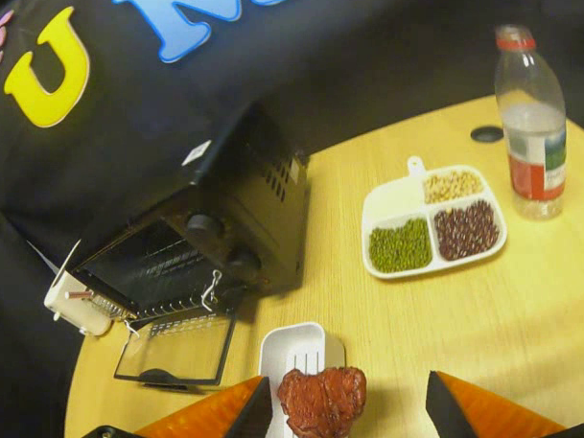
Prompt: Which is closer to the camera if you compare the electric oven located at column 206, row 227 and the food located at column 322, row 403?
Response: The food, I think.

Prompt: Distance of the point at column 175, row 194 relative to the electric oven located at column 206, row 227?
Response: Somewhere around 46 millimetres.

Prompt: distance from camera to the small white tray located at column 294, row 353?
Response: Roughly 278 millimetres.

